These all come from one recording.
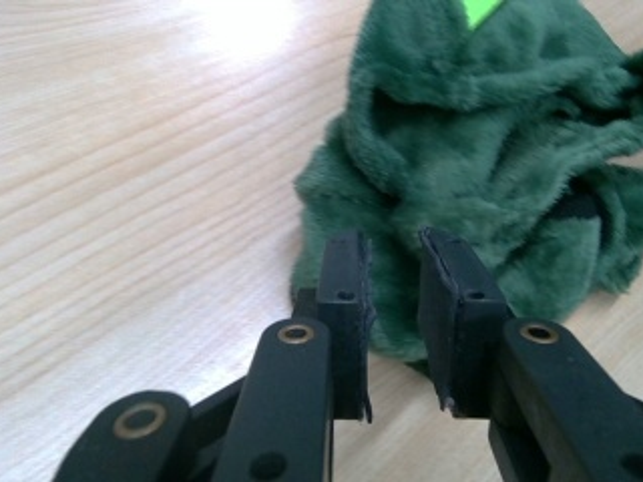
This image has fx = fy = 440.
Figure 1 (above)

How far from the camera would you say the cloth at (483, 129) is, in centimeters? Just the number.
14.2
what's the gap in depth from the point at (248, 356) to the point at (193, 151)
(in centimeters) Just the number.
3.9
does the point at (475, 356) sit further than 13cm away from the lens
no
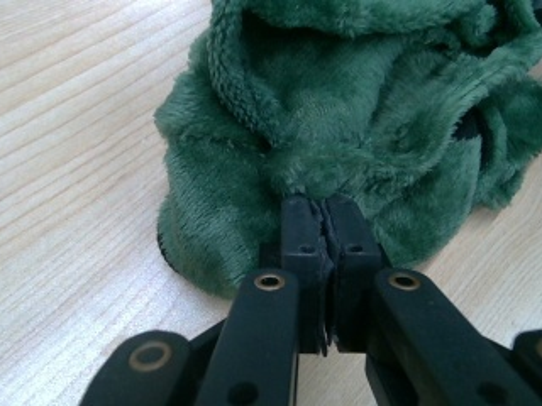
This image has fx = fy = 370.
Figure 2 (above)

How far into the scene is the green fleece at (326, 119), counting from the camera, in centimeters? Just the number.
10.3
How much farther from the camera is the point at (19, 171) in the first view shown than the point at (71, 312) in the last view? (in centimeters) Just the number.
6.0
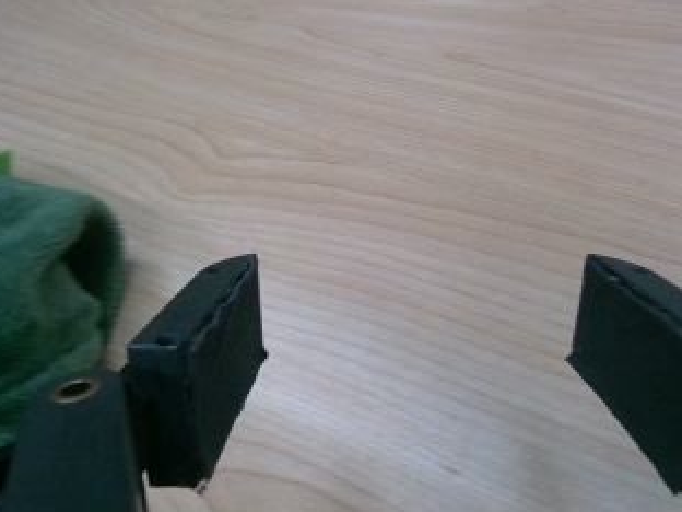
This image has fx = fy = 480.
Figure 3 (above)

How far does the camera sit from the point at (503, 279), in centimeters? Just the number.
16.1
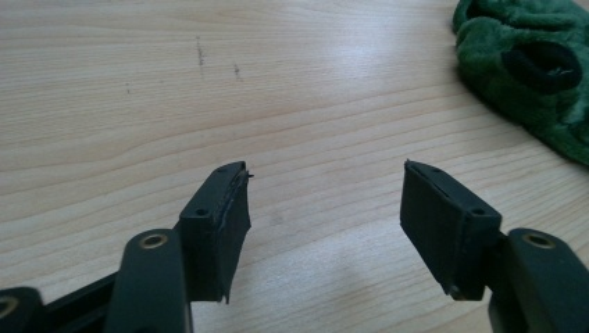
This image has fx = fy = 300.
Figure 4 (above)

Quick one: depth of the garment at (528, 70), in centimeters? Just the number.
15.6
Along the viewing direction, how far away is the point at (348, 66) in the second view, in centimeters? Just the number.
12.2
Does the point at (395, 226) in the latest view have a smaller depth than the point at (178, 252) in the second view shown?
no
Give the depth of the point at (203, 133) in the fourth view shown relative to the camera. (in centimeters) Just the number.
16.2
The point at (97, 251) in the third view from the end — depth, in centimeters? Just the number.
13.5
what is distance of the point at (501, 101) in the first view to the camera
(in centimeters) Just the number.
14.1
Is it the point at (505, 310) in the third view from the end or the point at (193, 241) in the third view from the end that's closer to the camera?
point at (193, 241) in the third view from the end
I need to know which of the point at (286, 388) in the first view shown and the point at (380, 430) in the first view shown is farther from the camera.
point at (380, 430) in the first view shown
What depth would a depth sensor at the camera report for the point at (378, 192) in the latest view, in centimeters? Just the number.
15.3
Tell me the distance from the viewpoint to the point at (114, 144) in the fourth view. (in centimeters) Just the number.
15.3
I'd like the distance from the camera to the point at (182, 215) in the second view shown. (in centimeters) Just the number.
9.9
